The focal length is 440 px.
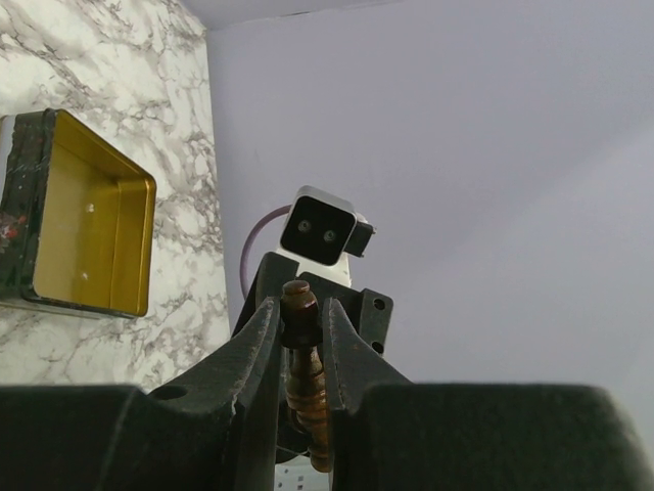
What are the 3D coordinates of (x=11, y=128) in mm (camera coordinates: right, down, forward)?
(-275, -102, 381)

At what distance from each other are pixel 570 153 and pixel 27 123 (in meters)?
0.829

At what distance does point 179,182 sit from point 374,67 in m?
0.432

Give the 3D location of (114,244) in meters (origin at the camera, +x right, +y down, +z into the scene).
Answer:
(-0.253, -0.001, 0.523)

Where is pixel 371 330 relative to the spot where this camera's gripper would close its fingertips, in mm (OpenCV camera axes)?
(34, 29, 108)

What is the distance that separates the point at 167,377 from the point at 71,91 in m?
0.395

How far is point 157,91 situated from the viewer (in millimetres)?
669

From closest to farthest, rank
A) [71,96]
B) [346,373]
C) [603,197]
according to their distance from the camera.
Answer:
[346,373], [71,96], [603,197]

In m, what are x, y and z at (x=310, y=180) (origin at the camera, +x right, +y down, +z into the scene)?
(-0.034, -0.129, 0.885)

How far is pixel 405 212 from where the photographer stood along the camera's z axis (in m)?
0.860

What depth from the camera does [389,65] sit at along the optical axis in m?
0.850

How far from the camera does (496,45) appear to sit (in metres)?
0.820

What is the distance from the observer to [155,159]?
25.59 inches

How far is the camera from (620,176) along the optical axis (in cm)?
79.7

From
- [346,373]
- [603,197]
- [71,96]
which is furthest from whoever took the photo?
[603,197]

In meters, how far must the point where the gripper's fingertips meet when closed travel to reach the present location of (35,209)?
0.311

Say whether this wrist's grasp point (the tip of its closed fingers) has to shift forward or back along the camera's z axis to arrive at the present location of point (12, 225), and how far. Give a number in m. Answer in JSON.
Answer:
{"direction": "forward", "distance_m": 0.206}

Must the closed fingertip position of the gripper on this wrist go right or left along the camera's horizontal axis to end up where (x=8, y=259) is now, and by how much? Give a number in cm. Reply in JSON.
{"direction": "left", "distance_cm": 24.5}

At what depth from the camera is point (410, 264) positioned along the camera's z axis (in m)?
0.863

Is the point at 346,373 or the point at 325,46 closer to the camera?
the point at 346,373

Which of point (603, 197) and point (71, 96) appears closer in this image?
point (71, 96)

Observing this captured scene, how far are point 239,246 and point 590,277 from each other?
67.4 centimetres

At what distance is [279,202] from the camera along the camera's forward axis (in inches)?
35.31

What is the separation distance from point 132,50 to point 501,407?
2.283ft

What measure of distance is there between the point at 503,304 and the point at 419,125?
376 mm

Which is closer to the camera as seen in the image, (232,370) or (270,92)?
(232,370)

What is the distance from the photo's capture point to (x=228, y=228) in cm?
90.9
